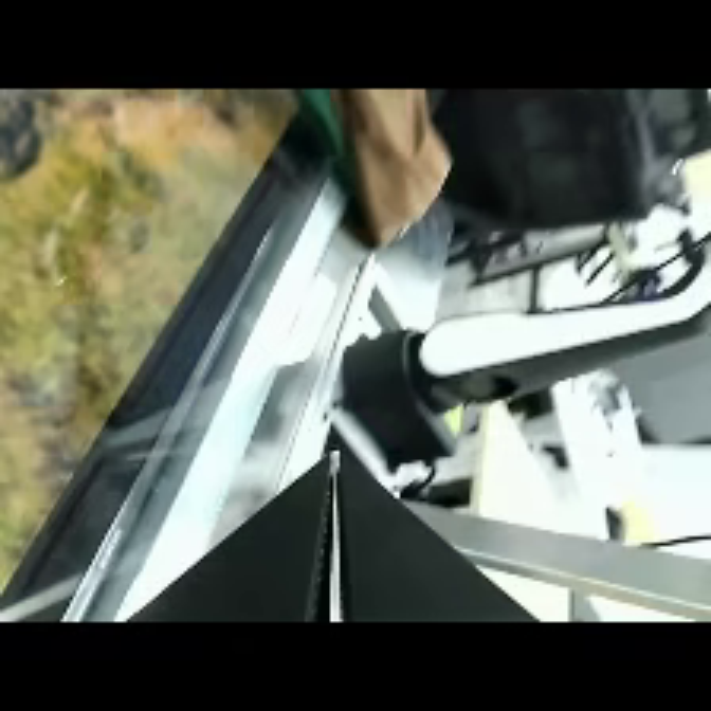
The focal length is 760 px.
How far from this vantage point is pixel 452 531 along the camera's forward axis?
519 millimetres

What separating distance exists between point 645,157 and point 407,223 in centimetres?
76.4

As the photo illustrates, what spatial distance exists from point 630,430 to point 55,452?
1.900 m

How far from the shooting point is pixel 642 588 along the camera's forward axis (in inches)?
16.49

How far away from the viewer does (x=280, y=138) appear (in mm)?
798

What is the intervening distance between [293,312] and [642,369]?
3.585ft

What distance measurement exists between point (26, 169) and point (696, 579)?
18.80 inches

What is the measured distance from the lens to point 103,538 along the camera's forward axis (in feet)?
1.608

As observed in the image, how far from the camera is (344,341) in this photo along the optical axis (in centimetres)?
76.7

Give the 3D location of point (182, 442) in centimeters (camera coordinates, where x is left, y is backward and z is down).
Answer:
(11.1, -56.7, 5.6)

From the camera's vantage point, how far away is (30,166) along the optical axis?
500 mm

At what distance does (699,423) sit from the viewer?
1761 mm

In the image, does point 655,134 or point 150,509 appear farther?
point 655,134

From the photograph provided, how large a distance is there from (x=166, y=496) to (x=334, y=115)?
18.66 inches

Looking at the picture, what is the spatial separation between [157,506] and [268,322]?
0.725ft

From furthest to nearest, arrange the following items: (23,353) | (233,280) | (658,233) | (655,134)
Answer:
1. (658,233)
2. (655,134)
3. (233,280)
4. (23,353)

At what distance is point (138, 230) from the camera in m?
0.579

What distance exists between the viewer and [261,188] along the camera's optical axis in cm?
74.7

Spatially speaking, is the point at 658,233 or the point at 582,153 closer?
the point at 582,153

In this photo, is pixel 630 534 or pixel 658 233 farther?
pixel 658 233

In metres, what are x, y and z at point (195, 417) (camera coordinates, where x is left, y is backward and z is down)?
(0.105, -0.586, 0.038)

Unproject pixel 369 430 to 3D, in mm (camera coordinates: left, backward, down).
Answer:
(-38, -755, 62)

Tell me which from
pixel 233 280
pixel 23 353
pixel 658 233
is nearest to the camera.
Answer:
pixel 23 353
